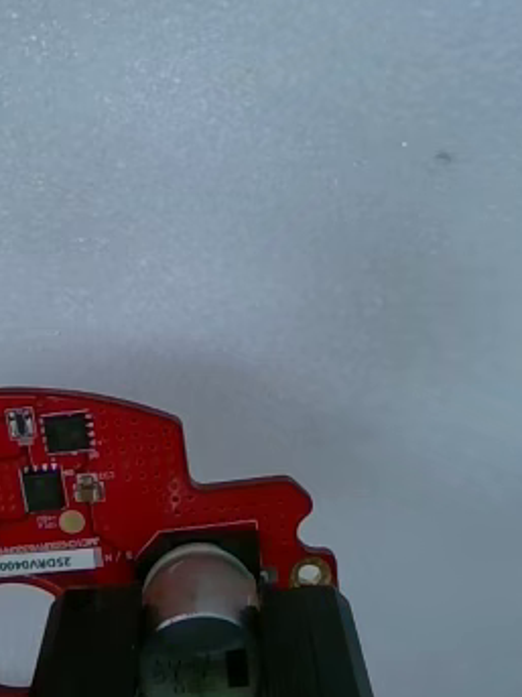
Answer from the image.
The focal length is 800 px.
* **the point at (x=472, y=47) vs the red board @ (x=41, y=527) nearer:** The red board @ (x=41, y=527).
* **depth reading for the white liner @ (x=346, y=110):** 15 centimetres.
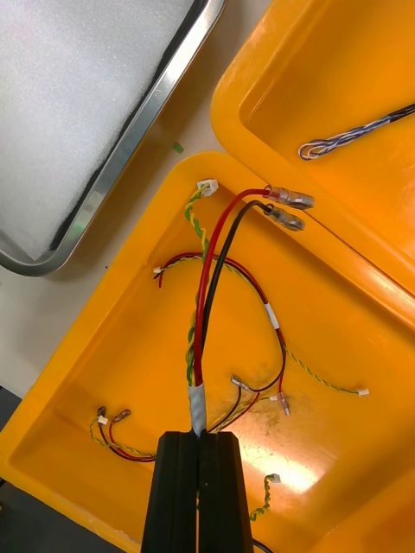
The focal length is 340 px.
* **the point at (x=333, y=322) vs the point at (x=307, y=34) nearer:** The point at (x=307, y=34).
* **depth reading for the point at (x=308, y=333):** 28 centimetres.
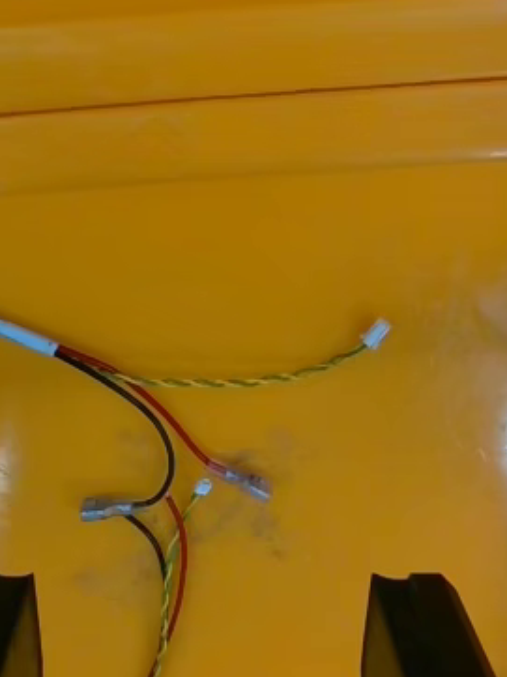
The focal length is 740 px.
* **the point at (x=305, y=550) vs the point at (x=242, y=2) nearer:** The point at (x=242, y=2).
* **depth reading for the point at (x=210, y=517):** 26 centimetres.
